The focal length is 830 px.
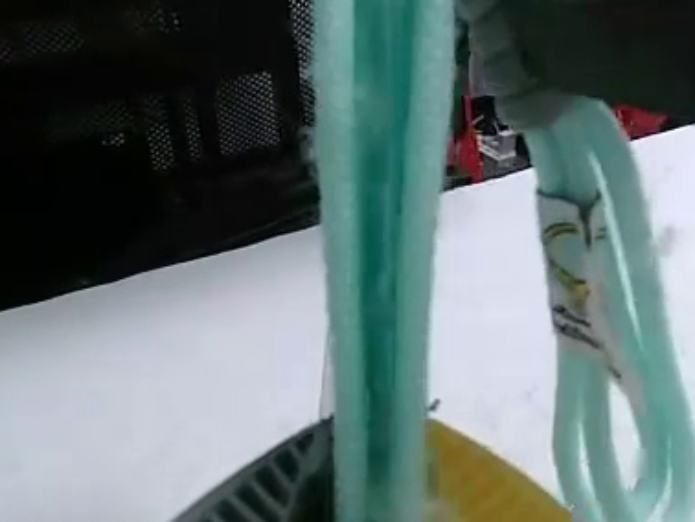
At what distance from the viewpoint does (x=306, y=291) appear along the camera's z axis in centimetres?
49.1

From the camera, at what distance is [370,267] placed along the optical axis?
0.118 metres

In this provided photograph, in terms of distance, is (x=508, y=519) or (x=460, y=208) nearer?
(x=508, y=519)

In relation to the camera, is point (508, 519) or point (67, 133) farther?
point (67, 133)

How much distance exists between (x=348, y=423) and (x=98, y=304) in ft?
1.396

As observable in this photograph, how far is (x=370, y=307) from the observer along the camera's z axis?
118mm

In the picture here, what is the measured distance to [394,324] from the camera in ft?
0.389

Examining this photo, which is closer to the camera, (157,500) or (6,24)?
(157,500)

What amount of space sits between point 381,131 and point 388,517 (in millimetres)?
55

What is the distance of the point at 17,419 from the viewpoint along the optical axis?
42.9 centimetres

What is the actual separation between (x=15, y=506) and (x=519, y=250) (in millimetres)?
302

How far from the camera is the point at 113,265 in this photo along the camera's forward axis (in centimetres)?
68.4

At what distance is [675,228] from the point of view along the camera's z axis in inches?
19.52

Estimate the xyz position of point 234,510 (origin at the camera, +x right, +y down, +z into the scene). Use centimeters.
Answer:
(-1.5, 3.4, 11.3)

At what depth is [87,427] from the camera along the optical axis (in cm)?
41.6

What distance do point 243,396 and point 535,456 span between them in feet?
0.500

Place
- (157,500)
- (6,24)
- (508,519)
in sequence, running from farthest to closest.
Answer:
1. (6,24)
2. (157,500)
3. (508,519)

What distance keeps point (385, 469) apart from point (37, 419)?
0.352m

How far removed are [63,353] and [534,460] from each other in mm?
277

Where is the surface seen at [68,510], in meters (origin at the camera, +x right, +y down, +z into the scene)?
(-0.121, 0.109, 0.365)

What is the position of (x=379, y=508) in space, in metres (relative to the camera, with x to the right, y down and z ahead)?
(0.005, 0.036, 0.118)

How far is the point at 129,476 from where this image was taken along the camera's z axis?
378mm

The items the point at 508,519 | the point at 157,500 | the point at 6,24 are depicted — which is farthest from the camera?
the point at 6,24
